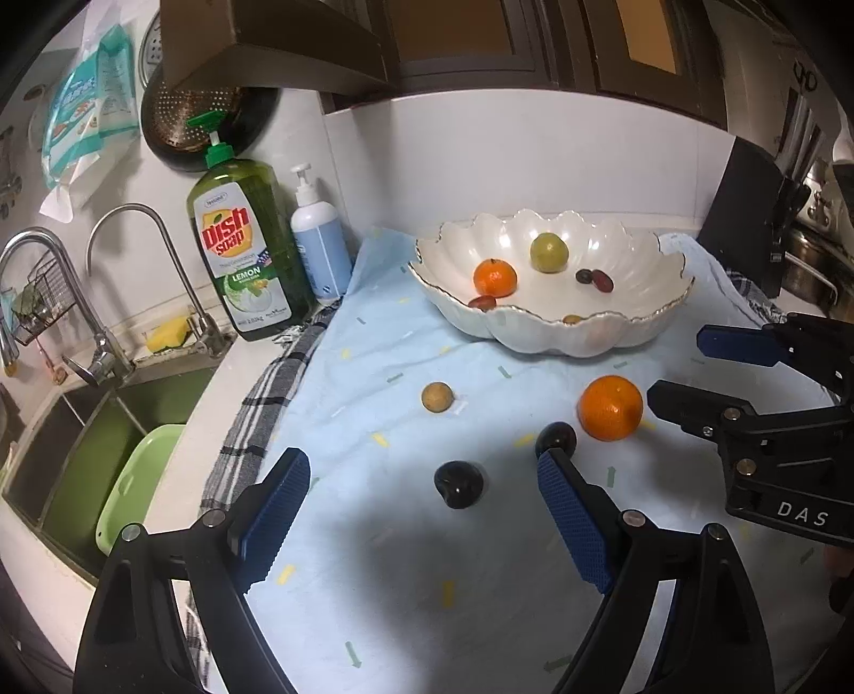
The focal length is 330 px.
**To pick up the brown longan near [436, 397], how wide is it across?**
Looks like 2.3 centimeters.

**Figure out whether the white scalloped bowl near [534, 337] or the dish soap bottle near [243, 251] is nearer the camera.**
That's the white scalloped bowl.

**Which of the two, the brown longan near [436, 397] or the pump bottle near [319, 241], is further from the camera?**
Looks like the pump bottle.

